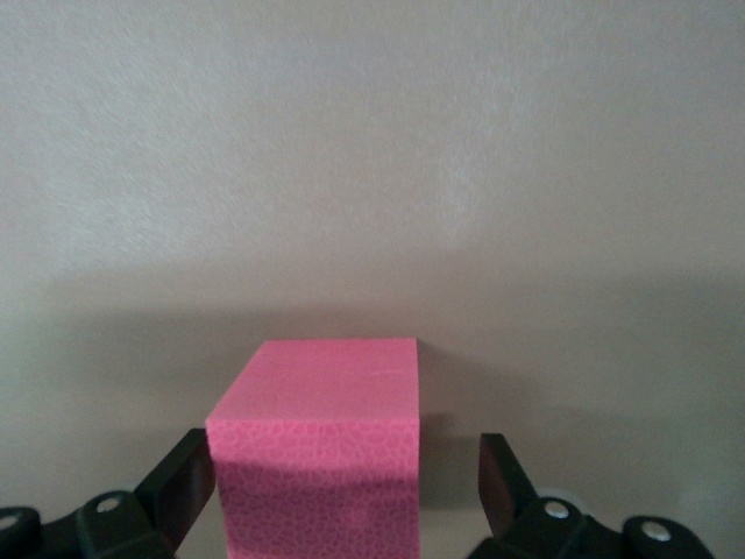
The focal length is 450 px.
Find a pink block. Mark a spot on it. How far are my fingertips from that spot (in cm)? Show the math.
Where the fingertips would meet: at (347, 455), depth ≈ 16.4 cm
Pink block: at (314, 430), depth ≈ 12.4 cm
Ahead = object depth − fingertip depth = 12.4 − 16.4 = -4.0 cm
Right of the fingertips ≈ -0.7 cm
Down from the fingertips ≈ -2.2 cm
Distance = √(ahead² + right² + down²) = √((-4.0)² + (-0.7)² + (-2.2)²) = 4.6 cm
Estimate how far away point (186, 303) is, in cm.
18.6
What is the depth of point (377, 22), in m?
0.16
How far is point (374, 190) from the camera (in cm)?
17.1
